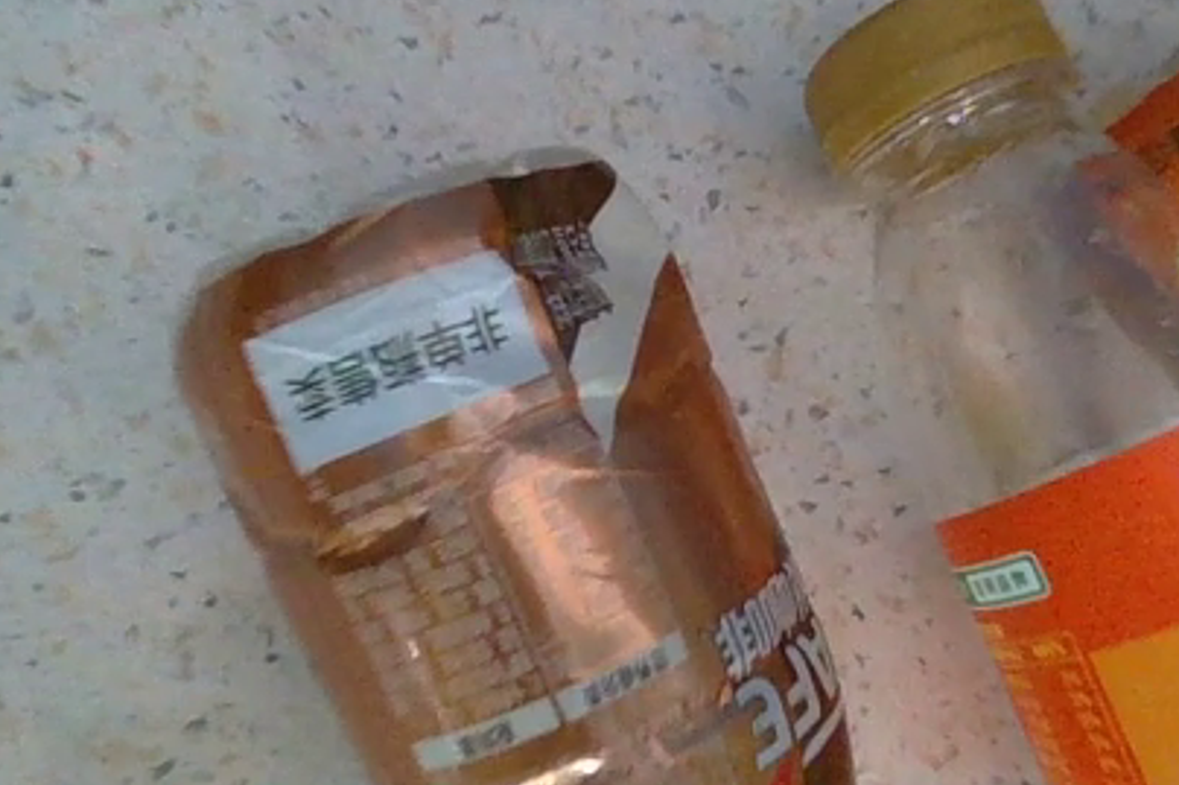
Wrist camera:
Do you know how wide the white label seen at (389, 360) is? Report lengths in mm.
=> Looks like 14 millimeters.
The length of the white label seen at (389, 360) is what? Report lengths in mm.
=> Roughly 27 millimeters.
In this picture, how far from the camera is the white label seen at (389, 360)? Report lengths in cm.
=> Its depth is about 11.1 centimeters.
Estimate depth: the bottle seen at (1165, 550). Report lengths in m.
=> It's 0.147 meters away.
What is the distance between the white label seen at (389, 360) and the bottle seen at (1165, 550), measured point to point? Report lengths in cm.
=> 10.0 centimeters or so.
